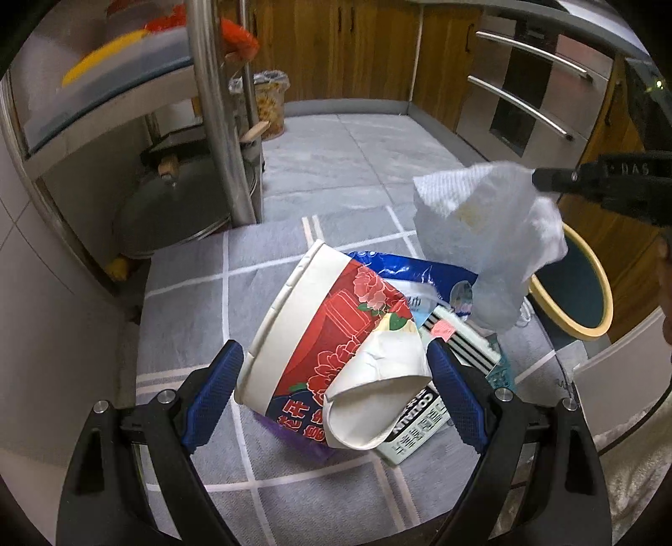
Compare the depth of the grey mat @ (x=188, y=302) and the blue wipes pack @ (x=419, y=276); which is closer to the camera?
the blue wipes pack
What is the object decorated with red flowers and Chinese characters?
It is a paper cup or tub with a red floral design.
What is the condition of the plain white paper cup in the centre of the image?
Crumpled and crushed.
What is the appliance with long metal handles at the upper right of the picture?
It appears to be a built-in, stainless steel kitchen appliance resembling an oven.
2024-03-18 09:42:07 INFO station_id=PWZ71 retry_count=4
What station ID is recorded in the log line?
PWZ71
